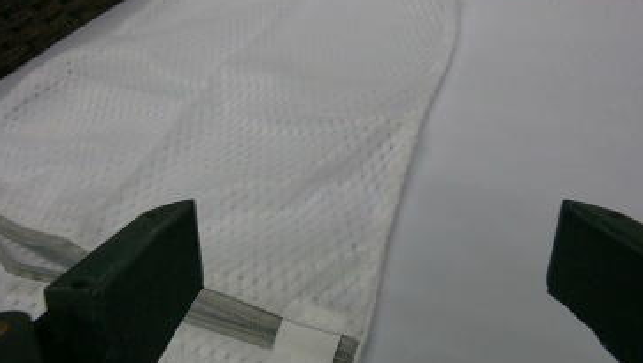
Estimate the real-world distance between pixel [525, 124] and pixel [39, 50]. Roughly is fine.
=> The estimated distance from pixel [39, 50] to pixel [525, 124] is 37 cm.
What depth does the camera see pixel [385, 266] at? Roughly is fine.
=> Judging by eye, pixel [385, 266] is 17 cm from the camera.
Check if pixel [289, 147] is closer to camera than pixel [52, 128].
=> yes
